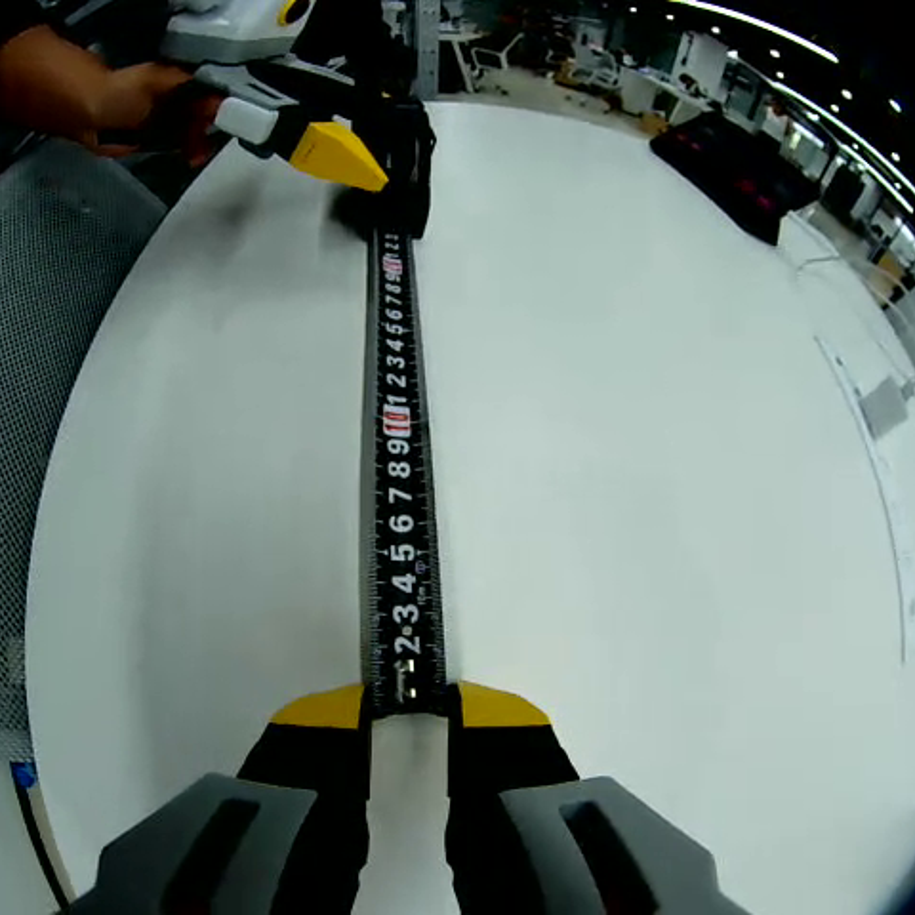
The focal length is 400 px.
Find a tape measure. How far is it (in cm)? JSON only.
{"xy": [403, 609], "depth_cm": 11.5}
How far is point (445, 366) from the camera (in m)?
0.171
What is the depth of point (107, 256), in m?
0.227
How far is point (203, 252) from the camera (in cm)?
21.6
